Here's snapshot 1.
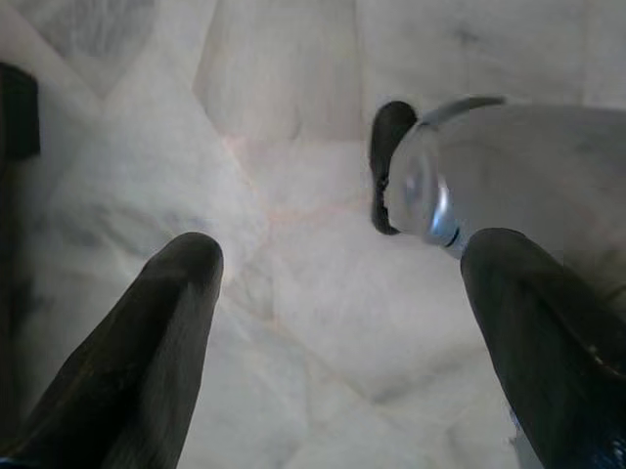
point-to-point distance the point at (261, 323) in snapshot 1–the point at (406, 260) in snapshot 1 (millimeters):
255
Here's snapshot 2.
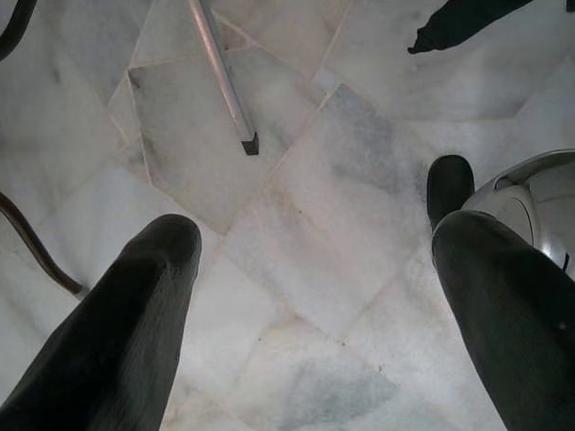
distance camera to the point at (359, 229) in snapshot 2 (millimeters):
614
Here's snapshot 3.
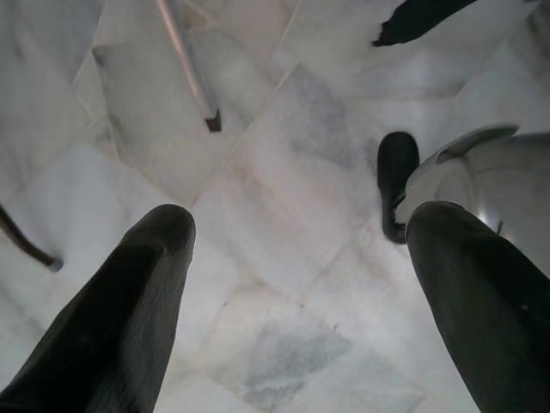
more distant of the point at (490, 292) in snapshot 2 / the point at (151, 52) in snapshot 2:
point at (151, 52) in snapshot 2
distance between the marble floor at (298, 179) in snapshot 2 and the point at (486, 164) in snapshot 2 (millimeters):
286
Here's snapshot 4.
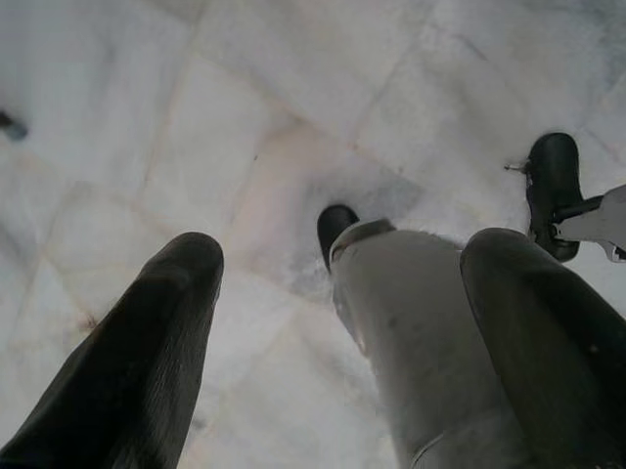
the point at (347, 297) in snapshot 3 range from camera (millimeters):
632
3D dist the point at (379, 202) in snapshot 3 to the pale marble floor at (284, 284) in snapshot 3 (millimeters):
226
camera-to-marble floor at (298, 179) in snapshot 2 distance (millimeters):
618
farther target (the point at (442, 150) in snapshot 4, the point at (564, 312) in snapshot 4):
point at (442, 150) in snapshot 4
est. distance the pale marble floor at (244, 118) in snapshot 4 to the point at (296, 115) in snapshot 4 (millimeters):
74
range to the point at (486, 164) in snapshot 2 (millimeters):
569
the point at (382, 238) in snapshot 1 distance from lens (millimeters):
600
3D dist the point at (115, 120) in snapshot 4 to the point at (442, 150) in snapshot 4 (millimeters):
481
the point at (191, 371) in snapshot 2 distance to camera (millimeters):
700
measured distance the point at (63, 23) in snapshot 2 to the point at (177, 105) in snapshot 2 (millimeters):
244
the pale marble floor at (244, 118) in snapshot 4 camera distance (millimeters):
569
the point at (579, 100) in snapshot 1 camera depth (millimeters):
556
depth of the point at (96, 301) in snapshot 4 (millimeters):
644
